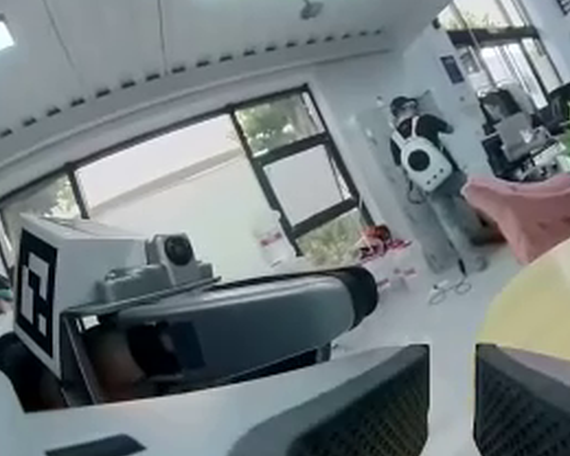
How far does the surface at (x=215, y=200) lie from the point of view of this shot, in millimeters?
Depth: 3653 mm.

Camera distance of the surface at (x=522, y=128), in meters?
Somewhere near 3.594 m.

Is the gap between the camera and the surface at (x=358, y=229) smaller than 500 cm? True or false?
true

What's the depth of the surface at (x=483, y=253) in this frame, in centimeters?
Close to 280.5 cm.

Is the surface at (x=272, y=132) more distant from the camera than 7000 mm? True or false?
false

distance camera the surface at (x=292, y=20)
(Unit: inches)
117.5 in from the camera.

